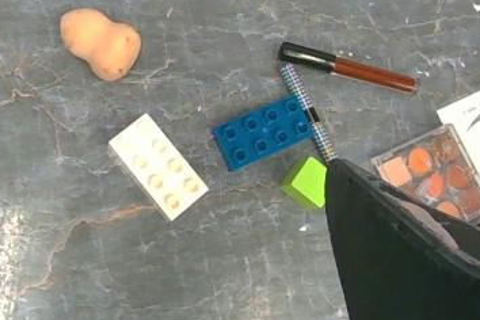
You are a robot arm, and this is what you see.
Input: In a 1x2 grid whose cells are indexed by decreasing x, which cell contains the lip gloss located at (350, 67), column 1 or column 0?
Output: column 0
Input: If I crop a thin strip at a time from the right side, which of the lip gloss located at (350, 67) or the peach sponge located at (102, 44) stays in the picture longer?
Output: the peach sponge
